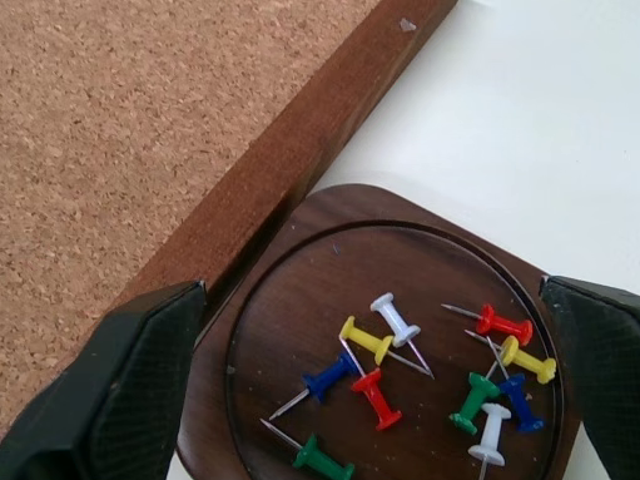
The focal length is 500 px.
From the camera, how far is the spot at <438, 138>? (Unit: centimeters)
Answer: 16.8cm.
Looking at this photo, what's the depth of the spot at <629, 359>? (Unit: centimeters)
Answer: It's 7.3cm away.
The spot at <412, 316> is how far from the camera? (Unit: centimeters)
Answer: Depth: 13.4cm.
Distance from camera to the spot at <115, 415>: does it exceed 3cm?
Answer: Yep
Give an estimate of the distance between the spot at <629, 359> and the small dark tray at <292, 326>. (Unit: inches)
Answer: The distance is about 3.0in.
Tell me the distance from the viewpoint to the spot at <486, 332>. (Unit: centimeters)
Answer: The camera is 13.5cm from the spot at <486, 332>.
